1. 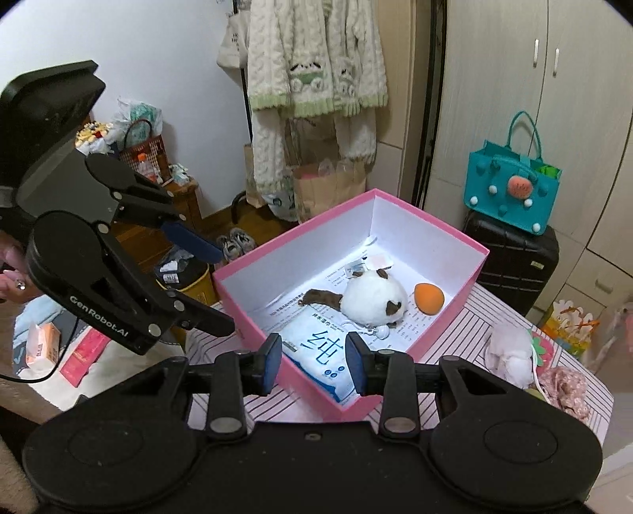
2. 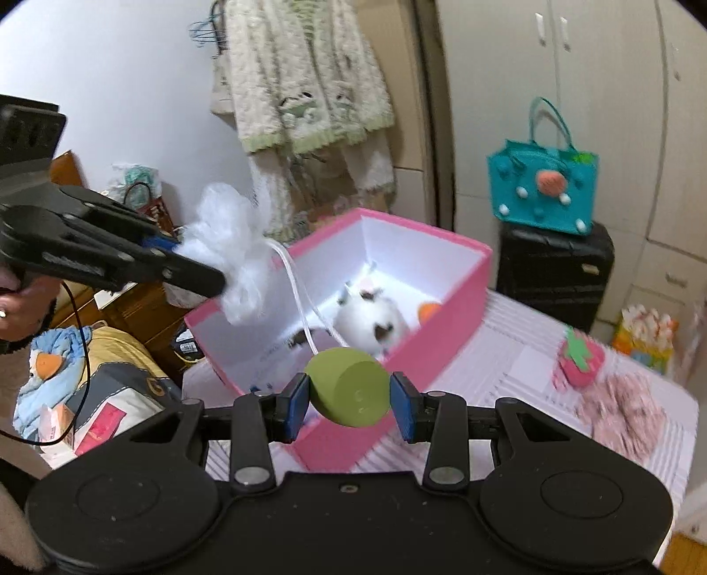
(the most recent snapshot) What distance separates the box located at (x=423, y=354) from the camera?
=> 29.0 centimeters
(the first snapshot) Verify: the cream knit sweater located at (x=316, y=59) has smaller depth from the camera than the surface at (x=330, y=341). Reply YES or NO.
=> NO
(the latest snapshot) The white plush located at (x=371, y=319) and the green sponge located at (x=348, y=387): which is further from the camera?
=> the white plush
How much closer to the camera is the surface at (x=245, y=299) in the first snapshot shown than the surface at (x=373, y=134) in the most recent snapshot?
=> 75.0 centimeters
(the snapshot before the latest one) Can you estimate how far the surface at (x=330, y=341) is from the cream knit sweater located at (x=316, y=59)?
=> 88.2 centimeters
